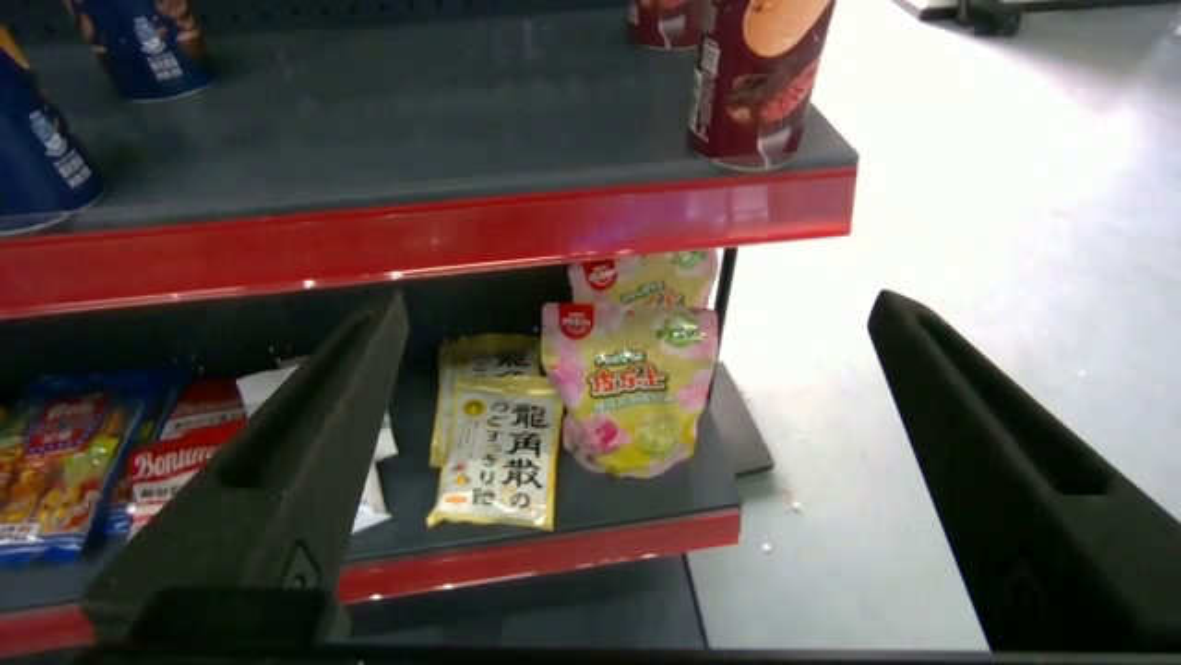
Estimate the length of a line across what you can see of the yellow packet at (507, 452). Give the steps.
True size ≈ 12.1 cm
Endpoints: (451, 448), (556, 457)
Size in the image = √((556 - 451)² + (457 - 448)²) = 105 px
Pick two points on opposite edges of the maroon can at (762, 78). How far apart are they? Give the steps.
True size ≈ 6.4 cm
Endpoints: (698, 63), (811, 91)
Size in the image = √((811 - 698)² + (91 - 63)²) = 116 px
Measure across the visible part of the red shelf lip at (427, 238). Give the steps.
True size ≈ 4.0 cm
Endpoints: (424, 204), (431, 276)
Size in the image = √((431 - 424)² + (276 - 204)²) = 72 px
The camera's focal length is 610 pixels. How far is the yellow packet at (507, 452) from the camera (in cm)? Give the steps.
Distance = focal length × true size / size in the image = 610 × 12.1 / 105 = 70.3 cm
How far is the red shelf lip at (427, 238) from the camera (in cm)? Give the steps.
Distance = focal length × true size / size in the image = 610 × 4.0 / 72 = 33.9 cm
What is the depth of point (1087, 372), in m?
1.484
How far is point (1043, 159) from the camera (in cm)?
202.5
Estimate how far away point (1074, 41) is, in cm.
254.7
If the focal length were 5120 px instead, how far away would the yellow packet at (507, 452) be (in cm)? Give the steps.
Distance = focal length × true size / size in the image = 5120 × 12.1 / 105 = 590.0 cm
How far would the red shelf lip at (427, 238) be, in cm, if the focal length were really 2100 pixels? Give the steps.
Distance = focal length × true size / size in the image = 2100 × 4.0 / 72 = 116.7 cm
